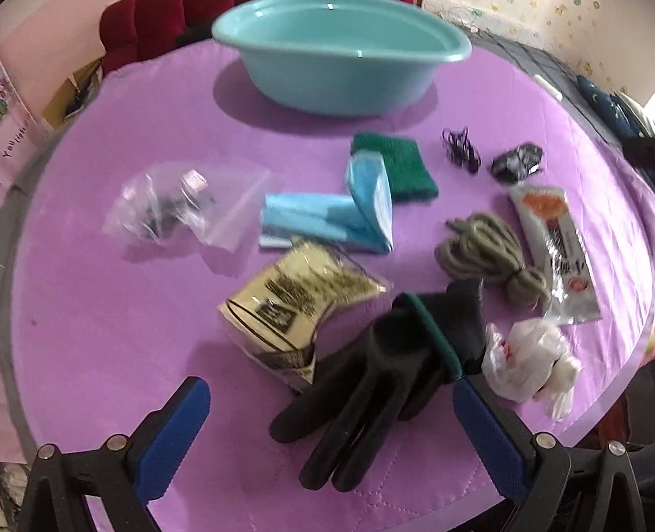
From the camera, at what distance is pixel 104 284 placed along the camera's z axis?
0.608 feet

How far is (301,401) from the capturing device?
0.484 feet

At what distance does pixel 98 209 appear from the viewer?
21.4 cm

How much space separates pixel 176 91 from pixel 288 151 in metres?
0.21

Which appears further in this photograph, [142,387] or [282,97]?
[282,97]

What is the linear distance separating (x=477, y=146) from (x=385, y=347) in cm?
24.9

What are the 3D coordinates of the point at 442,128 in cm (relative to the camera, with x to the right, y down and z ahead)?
(12.4, -15.3, 27.8)

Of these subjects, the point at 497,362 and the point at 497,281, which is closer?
the point at 497,362

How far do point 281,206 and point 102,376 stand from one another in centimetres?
17.9

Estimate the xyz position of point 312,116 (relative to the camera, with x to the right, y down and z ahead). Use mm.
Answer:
(-16, -155, 274)

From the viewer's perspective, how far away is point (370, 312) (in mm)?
191

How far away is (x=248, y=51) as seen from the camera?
182 mm

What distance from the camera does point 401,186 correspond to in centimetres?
22.2

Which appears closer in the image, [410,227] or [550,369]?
[550,369]

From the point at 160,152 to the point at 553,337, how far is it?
14.41 inches

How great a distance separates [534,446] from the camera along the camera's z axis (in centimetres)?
5.6

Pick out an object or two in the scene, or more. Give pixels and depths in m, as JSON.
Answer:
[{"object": "black glove", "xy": [371, 370], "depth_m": 0.143}]

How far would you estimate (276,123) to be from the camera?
26.7 cm
